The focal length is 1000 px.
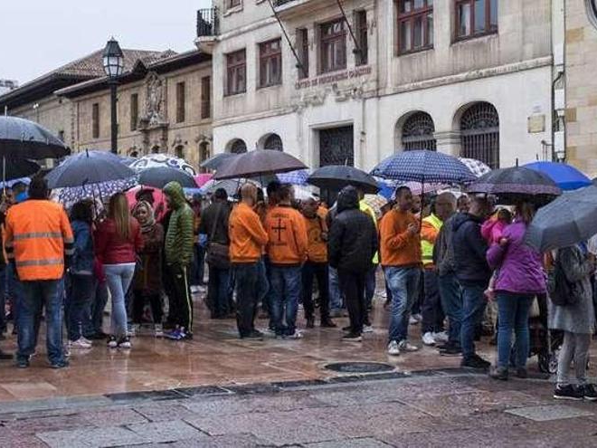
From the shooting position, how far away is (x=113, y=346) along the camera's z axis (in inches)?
436

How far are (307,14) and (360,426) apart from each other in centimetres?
2403

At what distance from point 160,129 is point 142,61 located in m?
2.92

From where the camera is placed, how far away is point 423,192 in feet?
39.4

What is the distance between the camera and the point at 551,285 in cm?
831

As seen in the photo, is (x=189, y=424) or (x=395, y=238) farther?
(x=395, y=238)

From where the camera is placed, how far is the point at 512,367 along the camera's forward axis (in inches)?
372

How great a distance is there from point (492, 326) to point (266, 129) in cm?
2102

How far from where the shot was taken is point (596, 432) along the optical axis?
23.7 ft

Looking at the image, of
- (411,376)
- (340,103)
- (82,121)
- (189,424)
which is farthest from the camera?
(82,121)

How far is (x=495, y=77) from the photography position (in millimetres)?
23583

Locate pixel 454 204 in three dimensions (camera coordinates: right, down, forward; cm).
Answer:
(185, -22, 1187)

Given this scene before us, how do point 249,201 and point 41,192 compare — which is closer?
point 41,192

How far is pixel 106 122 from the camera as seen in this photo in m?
45.3

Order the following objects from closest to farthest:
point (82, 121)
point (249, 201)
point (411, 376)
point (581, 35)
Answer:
point (411, 376) → point (249, 201) → point (581, 35) → point (82, 121)

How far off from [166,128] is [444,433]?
34.1 meters

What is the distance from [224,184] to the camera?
17534 mm

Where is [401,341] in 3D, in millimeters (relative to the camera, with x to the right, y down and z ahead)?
(1120, 1283, 10935)

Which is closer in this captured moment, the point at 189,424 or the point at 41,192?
the point at 189,424

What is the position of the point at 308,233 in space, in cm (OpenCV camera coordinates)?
(14, 12, 1337)

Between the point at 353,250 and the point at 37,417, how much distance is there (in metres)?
4.91

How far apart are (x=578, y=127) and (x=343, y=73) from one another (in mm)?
9152

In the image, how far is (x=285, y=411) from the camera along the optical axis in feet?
25.5
